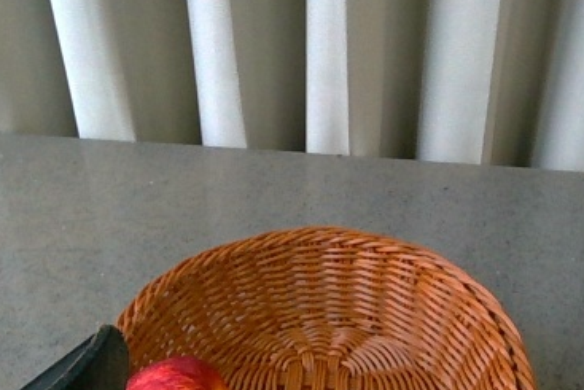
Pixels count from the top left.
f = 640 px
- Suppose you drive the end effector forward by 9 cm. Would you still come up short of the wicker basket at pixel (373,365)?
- Yes.
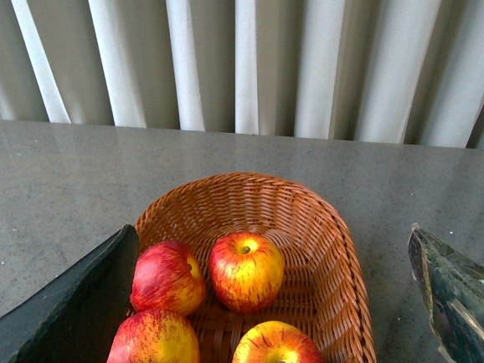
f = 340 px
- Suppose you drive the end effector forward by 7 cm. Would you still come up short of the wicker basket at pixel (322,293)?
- Yes.
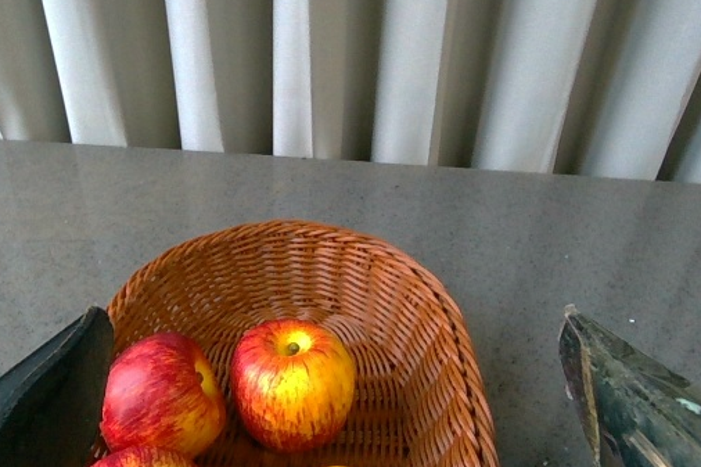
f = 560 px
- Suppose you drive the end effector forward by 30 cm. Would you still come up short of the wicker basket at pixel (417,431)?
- No.
